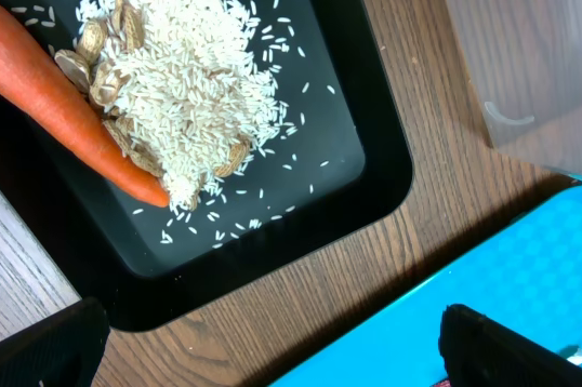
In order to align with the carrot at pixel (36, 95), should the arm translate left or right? left
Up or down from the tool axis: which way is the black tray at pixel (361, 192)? down
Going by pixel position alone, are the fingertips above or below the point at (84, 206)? below
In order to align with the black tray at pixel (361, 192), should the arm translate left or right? right
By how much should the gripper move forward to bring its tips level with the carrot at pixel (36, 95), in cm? 9.2
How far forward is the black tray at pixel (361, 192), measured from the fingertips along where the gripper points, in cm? 12.9
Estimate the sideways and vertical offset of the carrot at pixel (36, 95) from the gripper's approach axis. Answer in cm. 11.0 to the left; 4.2 up
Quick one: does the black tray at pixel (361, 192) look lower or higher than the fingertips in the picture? higher
